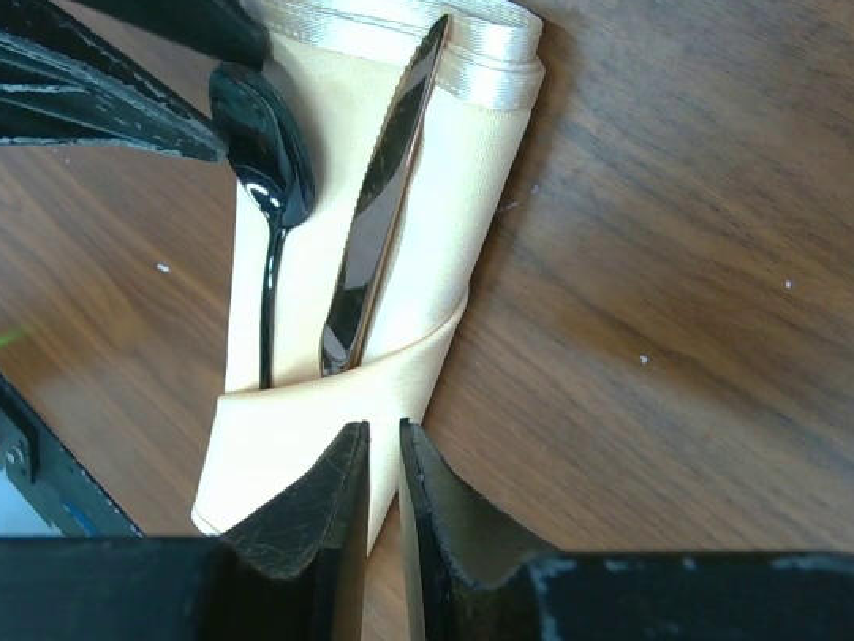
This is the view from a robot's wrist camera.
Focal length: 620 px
Q1. how far is the napkin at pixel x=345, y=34 away from the gripper tips
A rough figure will do. Write numbers in words.
A1. ten centimetres

Q2. Am I, at my fingertips, closer than 5 centimetres to the knife?
A2. no

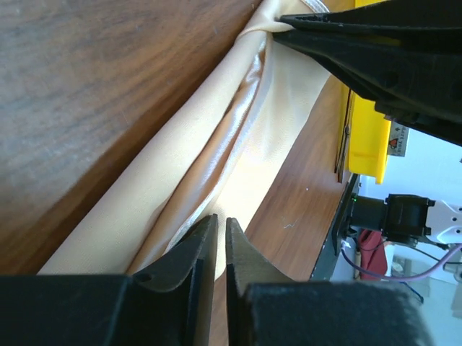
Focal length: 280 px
Q3. how far is the cloth at pixel x=214, y=160 away from the gripper tips
A rough figure will do. Write numbers in words.
A3. four centimetres

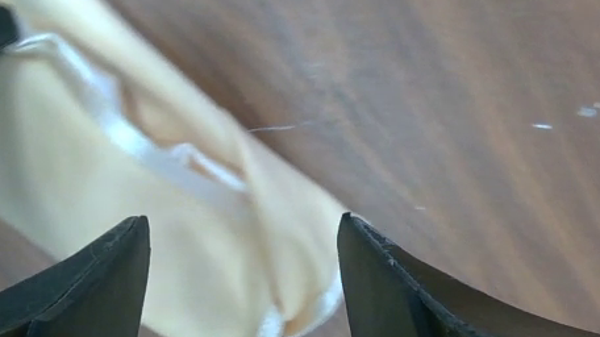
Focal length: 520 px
Q4. how far is the cloth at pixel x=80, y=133 away from the gripper tips
A rough figure will do. Write numbers in words.
A4. nine centimetres

